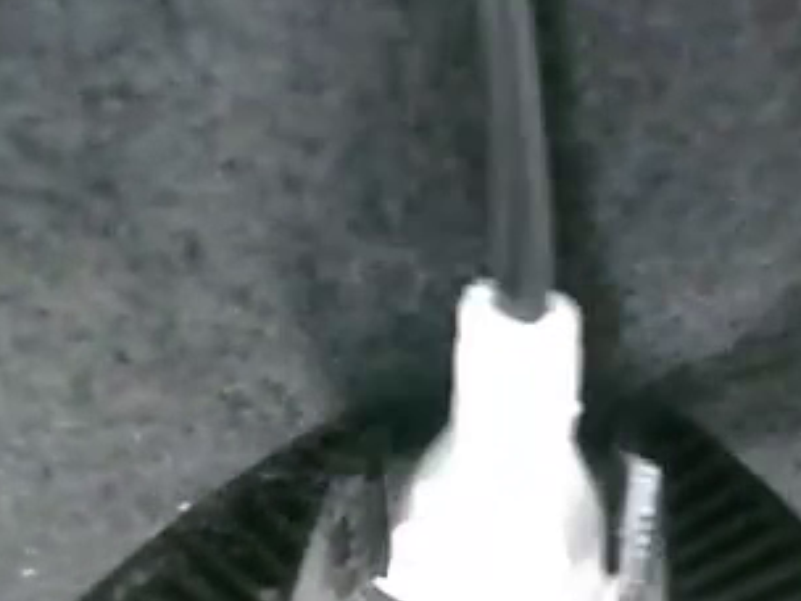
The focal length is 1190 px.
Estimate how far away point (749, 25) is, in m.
0.079
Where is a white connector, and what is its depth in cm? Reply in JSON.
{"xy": [496, 557], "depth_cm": 11.4}
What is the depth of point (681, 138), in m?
0.087
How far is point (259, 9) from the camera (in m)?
0.078
